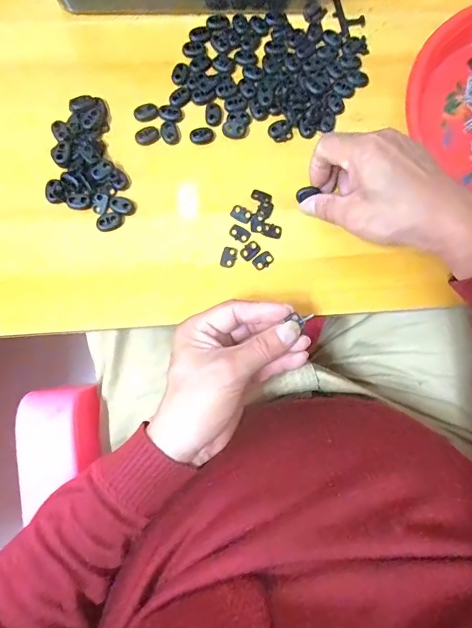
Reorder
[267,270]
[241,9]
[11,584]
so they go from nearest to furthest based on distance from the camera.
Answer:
[11,584]
[267,270]
[241,9]

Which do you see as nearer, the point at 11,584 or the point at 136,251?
the point at 11,584

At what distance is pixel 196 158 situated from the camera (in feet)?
1.245

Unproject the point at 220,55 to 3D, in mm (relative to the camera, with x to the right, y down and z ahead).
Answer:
(-15, -246, 396)

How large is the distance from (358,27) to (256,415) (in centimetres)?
38.7

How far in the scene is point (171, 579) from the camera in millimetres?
242

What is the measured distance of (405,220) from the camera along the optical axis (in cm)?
30.2

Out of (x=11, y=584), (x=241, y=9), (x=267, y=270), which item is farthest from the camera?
(x=241, y=9)

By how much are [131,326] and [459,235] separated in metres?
0.271

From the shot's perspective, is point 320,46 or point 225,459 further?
point 320,46

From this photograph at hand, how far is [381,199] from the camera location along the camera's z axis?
0.304 metres

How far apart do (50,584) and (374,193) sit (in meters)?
0.348

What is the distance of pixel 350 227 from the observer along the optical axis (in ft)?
1.084

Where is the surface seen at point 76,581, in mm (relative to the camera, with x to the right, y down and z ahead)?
(-106, 178, 278)

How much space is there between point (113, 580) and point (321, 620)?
0.157 m

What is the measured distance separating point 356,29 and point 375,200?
0.223 metres

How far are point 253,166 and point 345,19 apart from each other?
183 millimetres

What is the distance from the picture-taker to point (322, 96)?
0.389 meters

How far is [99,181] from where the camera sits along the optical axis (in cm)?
36.5

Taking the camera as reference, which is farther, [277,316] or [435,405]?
[435,405]

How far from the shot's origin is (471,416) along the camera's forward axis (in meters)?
0.396

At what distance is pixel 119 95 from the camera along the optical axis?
1.272ft

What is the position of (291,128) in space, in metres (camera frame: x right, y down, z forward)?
(0.051, -0.173, 0.388)
